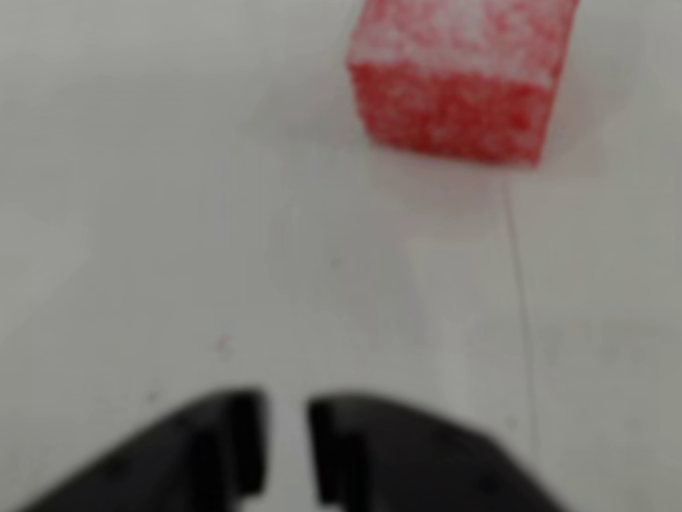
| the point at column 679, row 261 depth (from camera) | 22.8 cm |
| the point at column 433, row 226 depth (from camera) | 23.9 cm |
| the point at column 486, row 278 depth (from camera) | 23.1 cm |
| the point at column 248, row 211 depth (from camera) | 24.5 cm |
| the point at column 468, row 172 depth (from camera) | 24.6 cm |
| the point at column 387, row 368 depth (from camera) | 22.0 cm |
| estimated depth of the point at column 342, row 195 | 24.5 cm |
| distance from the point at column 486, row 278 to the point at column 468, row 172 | 3.1 cm |
